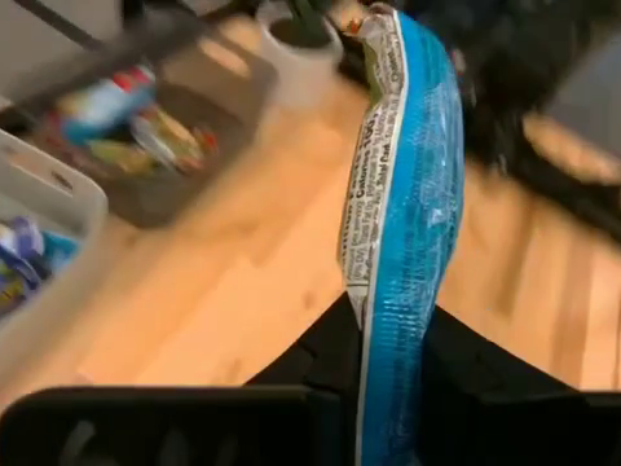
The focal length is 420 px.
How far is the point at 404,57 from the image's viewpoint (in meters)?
0.099

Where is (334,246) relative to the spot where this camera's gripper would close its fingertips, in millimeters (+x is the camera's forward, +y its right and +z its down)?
(314, 6, -6)

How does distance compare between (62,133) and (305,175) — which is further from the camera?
(305,175)

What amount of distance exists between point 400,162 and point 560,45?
452mm

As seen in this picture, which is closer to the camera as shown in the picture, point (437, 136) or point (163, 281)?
point (437, 136)

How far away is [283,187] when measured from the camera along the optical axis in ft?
1.475

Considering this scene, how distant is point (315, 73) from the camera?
1.584 ft

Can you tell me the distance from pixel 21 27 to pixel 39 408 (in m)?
1.929

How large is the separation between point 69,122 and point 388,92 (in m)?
0.351

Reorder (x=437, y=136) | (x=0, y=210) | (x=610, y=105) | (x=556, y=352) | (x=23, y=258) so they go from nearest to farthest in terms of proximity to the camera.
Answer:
(x=437, y=136) < (x=23, y=258) < (x=0, y=210) < (x=556, y=352) < (x=610, y=105)

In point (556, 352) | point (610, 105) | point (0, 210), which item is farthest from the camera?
point (610, 105)

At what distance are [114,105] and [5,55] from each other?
1.408 metres

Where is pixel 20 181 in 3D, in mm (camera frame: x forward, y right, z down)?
(339, -222, -39)

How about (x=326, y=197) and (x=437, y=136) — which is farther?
(x=326, y=197)

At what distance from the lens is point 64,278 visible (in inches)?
11.41

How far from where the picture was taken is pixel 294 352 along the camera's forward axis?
71 mm

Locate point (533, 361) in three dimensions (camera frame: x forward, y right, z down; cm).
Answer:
(40.0, 22.4, 12.9)

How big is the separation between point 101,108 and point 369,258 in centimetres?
37.5

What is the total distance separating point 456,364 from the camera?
0.217 feet

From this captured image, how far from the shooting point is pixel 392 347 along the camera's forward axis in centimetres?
7.9

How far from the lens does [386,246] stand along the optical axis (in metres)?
0.084

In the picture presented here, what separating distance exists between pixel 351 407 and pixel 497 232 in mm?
481

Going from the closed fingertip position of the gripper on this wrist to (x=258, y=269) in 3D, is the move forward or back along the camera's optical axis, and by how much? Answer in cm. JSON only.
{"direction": "forward", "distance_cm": 27.9}

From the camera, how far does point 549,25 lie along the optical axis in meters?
0.422

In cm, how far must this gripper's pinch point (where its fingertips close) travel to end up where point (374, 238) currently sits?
3.1

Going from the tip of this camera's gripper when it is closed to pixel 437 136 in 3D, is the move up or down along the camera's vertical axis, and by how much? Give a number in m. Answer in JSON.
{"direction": "up", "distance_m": 0.041}

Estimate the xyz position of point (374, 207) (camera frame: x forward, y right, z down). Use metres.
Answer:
(0.086, 0.013, -0.005)
